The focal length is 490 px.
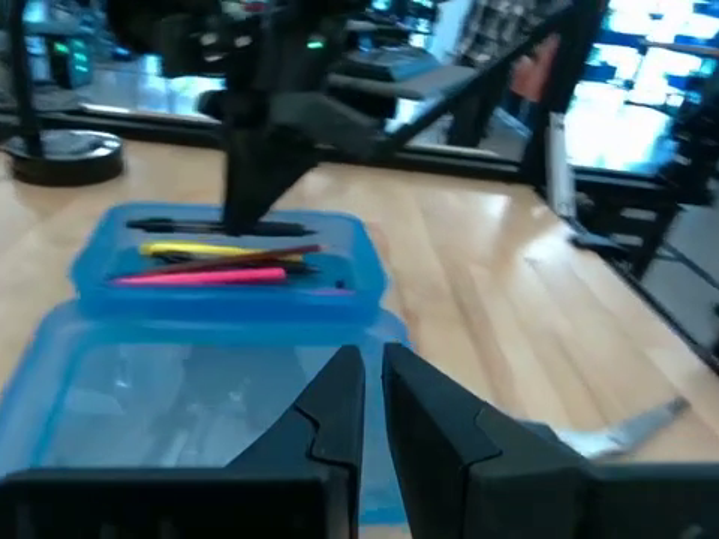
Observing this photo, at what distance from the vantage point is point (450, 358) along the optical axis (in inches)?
13.58

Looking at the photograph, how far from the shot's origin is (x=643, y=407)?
1.081ft

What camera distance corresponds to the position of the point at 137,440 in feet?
0.80

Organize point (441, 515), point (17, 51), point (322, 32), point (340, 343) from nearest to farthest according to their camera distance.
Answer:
point (441, 515) → point (322, 32) → point (340, 343) → point (17, 51)

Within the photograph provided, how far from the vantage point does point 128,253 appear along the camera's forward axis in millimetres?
384

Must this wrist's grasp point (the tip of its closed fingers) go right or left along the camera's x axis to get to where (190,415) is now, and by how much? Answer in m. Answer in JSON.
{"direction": "left", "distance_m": 0.096}

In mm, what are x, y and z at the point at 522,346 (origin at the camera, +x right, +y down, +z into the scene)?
(120, 58, 371)

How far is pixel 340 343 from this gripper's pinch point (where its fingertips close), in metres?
0.22

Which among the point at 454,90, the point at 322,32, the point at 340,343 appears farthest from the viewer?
the point at 454,90

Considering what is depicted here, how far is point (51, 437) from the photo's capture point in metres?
0.24

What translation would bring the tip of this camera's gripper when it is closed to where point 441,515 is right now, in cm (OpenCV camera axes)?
(1.0, 1.5, -3.9)

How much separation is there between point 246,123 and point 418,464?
251 millimetres

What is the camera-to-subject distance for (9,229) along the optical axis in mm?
417

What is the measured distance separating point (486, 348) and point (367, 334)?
0.09 meters

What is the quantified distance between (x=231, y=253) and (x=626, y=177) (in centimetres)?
59.4

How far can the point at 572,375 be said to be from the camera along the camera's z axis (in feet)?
1.14

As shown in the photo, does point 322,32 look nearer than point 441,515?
No

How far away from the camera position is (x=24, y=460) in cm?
22.3

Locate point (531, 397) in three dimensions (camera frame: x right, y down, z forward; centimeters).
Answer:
(11.0, 8.3, 32.2)

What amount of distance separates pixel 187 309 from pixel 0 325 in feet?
0.43

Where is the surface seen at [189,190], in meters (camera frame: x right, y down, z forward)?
(-0.197, -0.091, 0.549)

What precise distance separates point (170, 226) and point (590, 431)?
34.6cm

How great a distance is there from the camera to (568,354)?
370 mm

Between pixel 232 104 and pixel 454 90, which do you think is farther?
pixel 454 90

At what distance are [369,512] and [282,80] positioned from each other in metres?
0.24

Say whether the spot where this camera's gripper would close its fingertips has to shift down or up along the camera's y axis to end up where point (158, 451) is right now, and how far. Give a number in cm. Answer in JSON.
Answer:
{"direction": "down", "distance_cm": 7.4}
